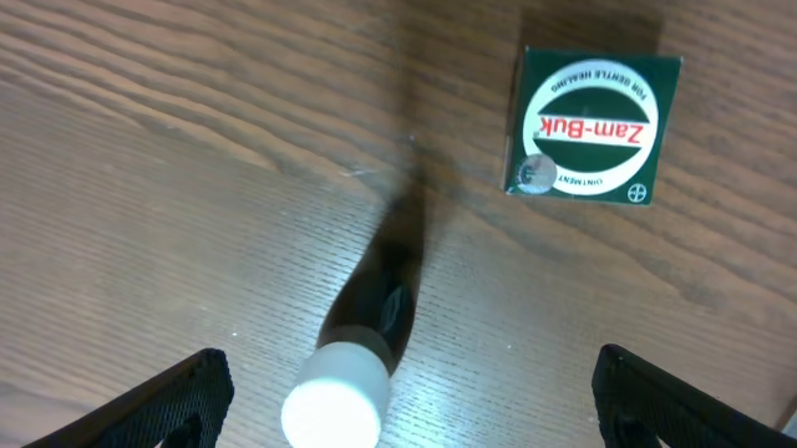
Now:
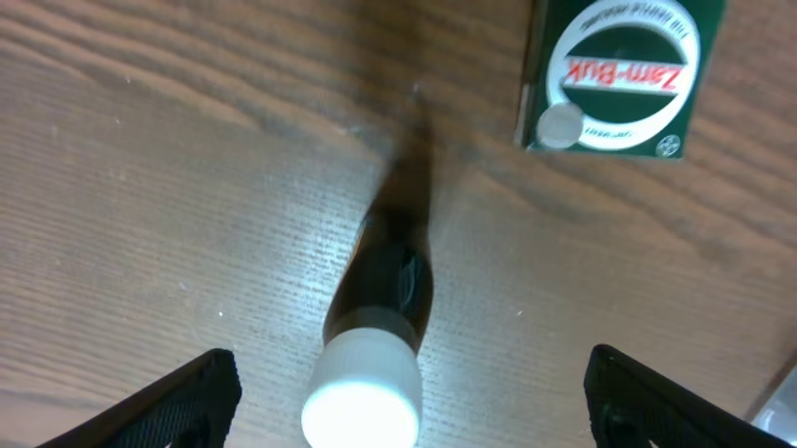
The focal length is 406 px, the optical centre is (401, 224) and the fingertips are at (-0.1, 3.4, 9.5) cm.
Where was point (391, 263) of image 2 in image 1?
[378, 289]
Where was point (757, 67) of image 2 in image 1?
[724, 123]
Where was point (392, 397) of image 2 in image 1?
[360, 400]
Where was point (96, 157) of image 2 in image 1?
[140, 191]
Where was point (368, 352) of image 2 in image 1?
[343, 362]
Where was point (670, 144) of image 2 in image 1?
[638, 192]
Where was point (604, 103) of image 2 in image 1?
[574, 154]
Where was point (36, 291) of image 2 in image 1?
[79, 306]
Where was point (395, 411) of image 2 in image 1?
[361, 413]
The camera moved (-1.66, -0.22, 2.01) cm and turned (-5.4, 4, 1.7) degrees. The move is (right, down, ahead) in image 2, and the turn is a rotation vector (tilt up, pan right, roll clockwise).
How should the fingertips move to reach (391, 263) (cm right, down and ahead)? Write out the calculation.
In image 1: (378, 289)
Lens distortion: small
With the camera's turn undone = (378, 289) rotated by (5.4, -4, -1.7) degrees = (351, 252)
Shift in x = 351 - 391 = -40 px
Pixels from centre = 351 - 401 = -50 px
Depth = (focal length * move right - pixels from centre * move ahead) / shift = (406 * (-1.66) - (-50) * 2.01) / (-40) = (-673.96 - (-100.5)) / (-40) = -573.46 / (-40) = 14.3 cm
Right of the camera = (x - centre x) * depth / focal length = (391 - 401) * 14.3 / 406 = -0.4 cm
Down from the camera = (y - centre y) * depth / focal length = (263 - 224) * 14.3 / 406 = 1.4 cm
Offset = (right, down, depth) - fingertips = (-0.4, 1.4, 14.3) - (-0.1, 3.4, 9.5) = (-0.3, -2.0, 4.8) cm
Between the fingers? no
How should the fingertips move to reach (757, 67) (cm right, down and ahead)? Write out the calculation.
In image 1: (724, 123)
Lens distortion: small
With the camera's turn undone = (724, 123) rotated by (5.4, -4, -1.7) degrees = (685, 79)
Shift in x = 685 - 757 = -72 px
Pixels from centre = 685 - 401 = 284 px
Depth = (focal length * move right - pixels from centre * move ahead) / shift = (406 * (-1.66) - 284 * 2.01) / (-72) = (-673.96 - 570.84) / (-72) = -1244.8 / (-72) = 17.3 cm
Right of the camera ≈ 15.4 cm
Down from the camera ≈ -6.7 cm
Offset = (right, down, depth) - fingertips = (15.4, -6.7, 17.3) - (-0.1, 3.4, 9.5) = (15.5, -10.1, 7.8) cm
Between the fingers? no
